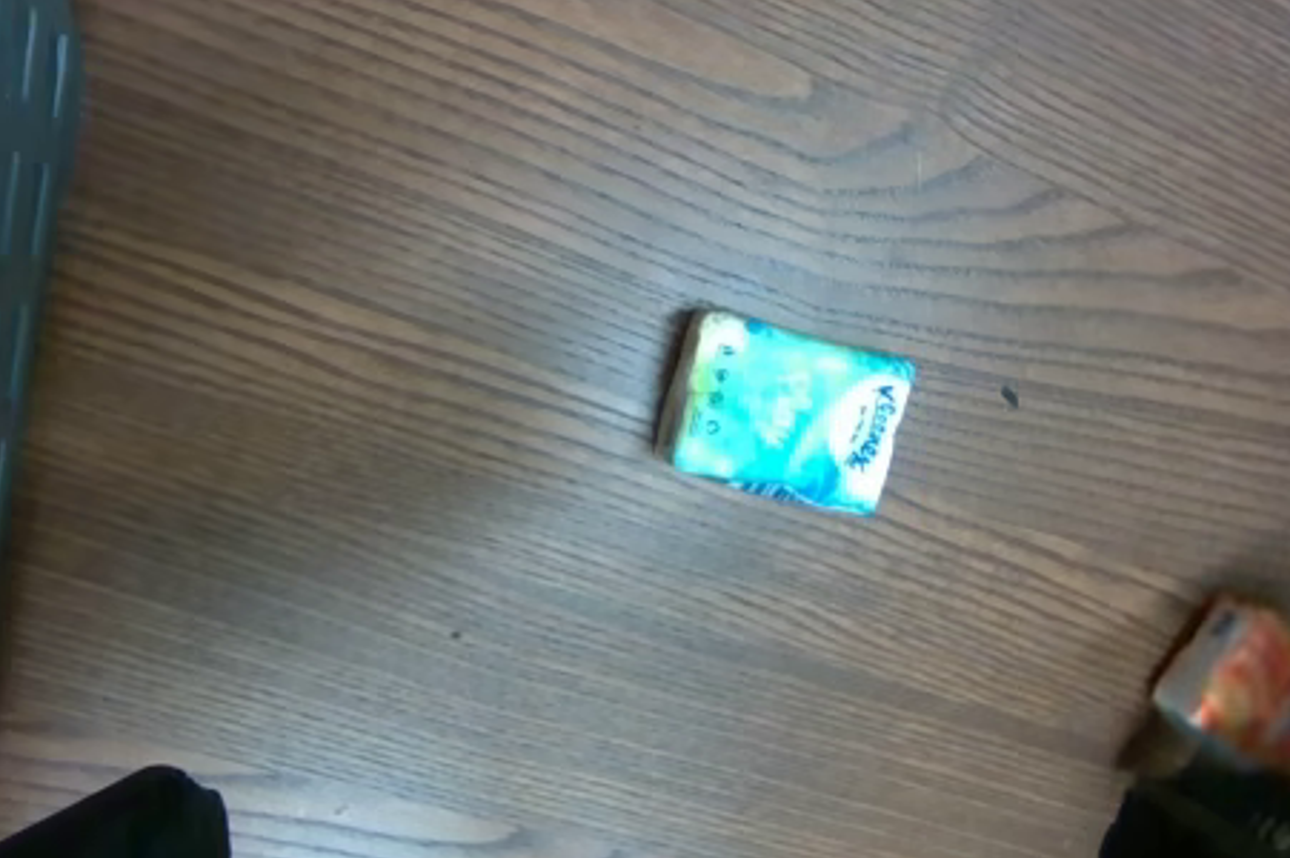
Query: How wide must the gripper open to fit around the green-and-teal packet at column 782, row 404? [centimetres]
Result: 5.1 centimetres
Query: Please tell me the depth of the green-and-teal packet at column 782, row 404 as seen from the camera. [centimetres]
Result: 29.8 centimetres
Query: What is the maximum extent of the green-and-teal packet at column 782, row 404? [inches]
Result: 3.0 inches
